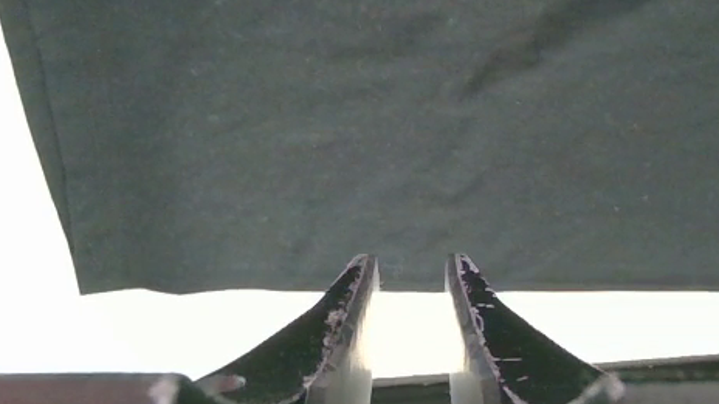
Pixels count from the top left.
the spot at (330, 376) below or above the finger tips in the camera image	below
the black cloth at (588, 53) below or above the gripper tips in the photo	above
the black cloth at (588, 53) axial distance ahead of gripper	12.7cm
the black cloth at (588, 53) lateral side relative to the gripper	right
